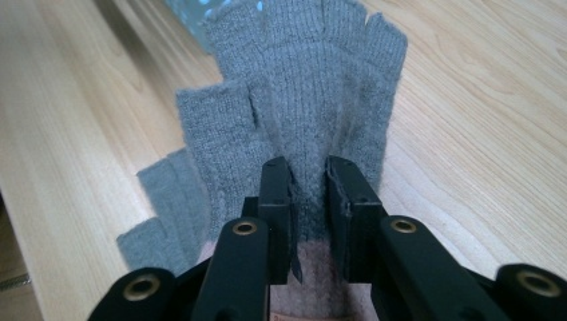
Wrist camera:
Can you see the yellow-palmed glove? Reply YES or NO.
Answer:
NO
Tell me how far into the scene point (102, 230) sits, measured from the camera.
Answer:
approx. 19.9 centimeters
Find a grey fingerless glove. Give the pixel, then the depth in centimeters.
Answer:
(314, 121), 10.2 centimeters
